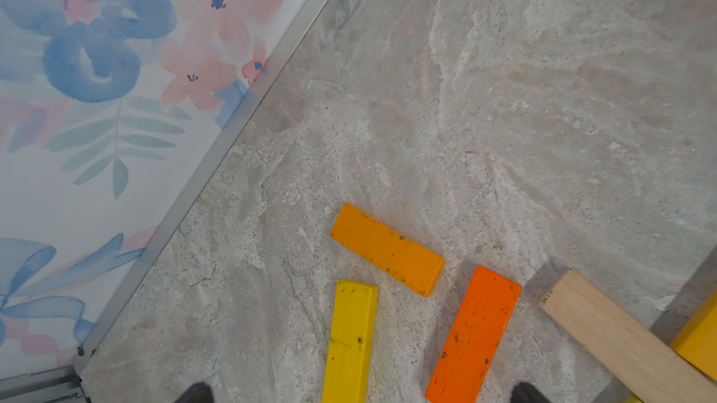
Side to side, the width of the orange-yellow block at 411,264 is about 1.1 inches.
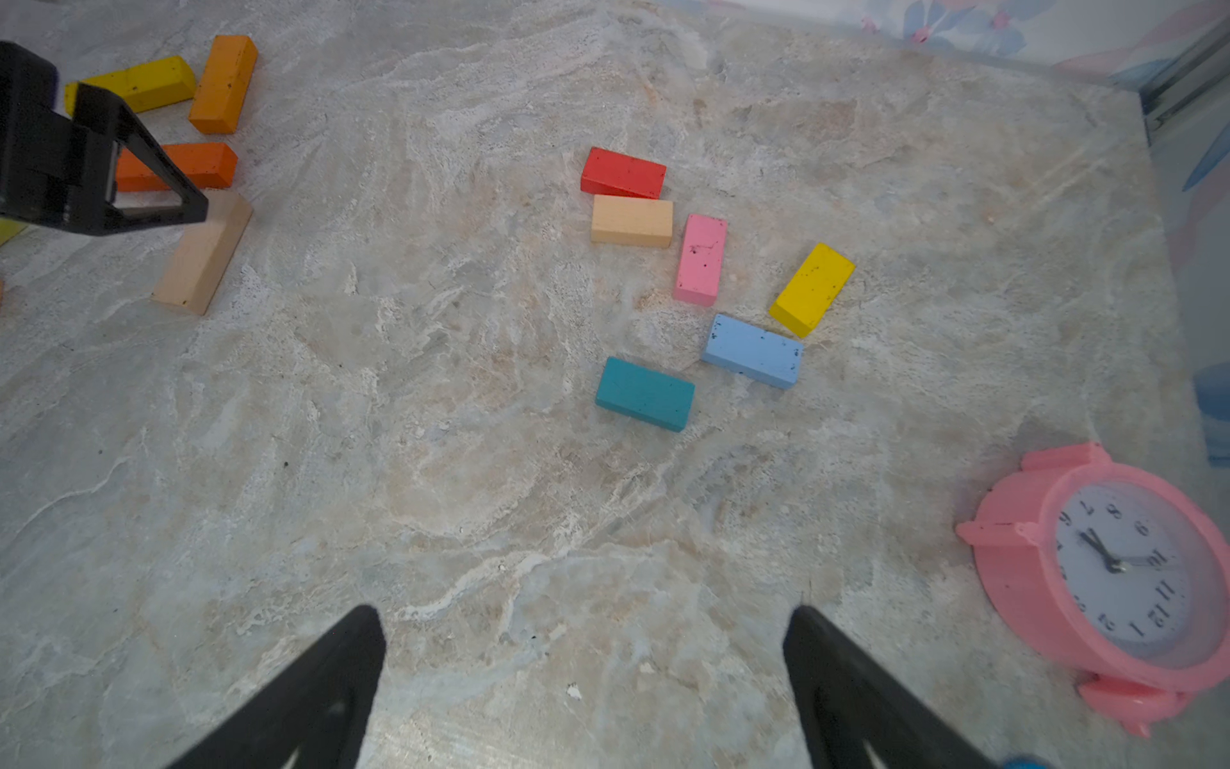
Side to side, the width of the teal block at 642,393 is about 1.2 inches.
